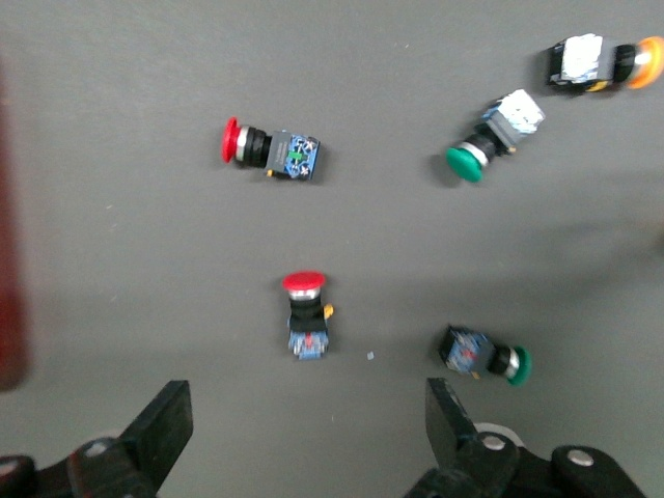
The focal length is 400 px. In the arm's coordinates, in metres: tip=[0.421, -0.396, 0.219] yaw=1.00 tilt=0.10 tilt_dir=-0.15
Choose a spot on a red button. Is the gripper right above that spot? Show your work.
Red button: pixel (304, 311)
Where the gripper would land: (314, 284)
Error right in the image ~ -0.010 m
Error up in the image ~ -0.025 m
Image right, in the arm's axes = (cos(yaw), sin(yaw)) = (cos(1.00), sin(1.00)) = (0.540, 0.841)
Image up, in the arm's axes = (-sin(yaw), cos(yaw)) = (-0.841, 0.540)
Move = error right * image right + error up * image up = -0.010 * (0.540, 0.841) + (-0.025) * (-0.841, 0.540) = (0.016, -0.022) m
New position = tip + move = (0.421, -0.396) + (0.016, -0.022) = (0.437, -0.418) m
Length of the move = sqrt(0.016**2 + (-0.022)**2) = 0.027 m
Lined up (within 0.02 m)? 0.027 >= 0.02, so no
